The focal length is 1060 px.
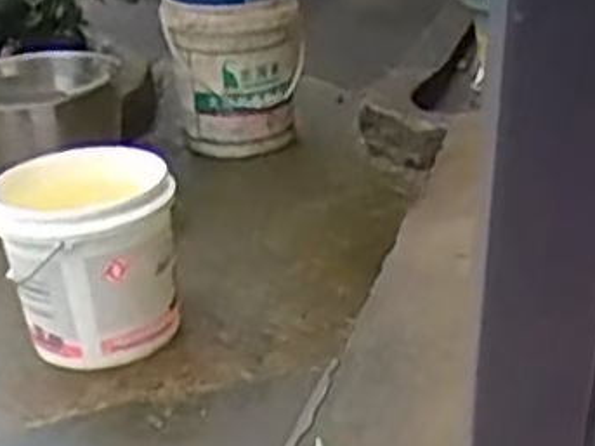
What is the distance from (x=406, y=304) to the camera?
1.411m

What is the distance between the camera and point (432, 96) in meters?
2.351

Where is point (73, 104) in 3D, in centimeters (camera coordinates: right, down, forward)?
(-35.9, -18.9, 176.1)

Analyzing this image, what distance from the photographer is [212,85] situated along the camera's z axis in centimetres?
208.7

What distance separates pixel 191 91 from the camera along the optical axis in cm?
209.3

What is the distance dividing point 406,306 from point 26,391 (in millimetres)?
552

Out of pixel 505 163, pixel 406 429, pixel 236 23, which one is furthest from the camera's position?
pixel 236 23

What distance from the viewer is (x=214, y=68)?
80.82 inches

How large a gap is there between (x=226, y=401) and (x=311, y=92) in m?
0.984

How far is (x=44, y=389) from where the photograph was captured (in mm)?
1524

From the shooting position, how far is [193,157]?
86.36 inches

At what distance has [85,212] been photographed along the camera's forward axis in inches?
58.82

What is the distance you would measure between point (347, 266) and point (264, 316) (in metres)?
0.222

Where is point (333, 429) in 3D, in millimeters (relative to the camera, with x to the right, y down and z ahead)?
(41, 231, 1179)

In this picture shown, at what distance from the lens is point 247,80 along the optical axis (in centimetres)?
208.2

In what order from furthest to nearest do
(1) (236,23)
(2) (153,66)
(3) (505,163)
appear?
1. (2) (153,66)
2. (1) (236,23)
3. (3) (505,163)

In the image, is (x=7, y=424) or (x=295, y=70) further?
(x=295, y=70)

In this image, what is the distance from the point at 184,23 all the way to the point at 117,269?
0.691 meters

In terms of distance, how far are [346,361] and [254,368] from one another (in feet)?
0.750

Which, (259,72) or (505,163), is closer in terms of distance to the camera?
(505,163)

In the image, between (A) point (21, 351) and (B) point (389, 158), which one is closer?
(A) point (21, 351)

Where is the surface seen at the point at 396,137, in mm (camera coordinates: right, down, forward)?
(197, -169, 2105)

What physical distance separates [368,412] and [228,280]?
0.515m
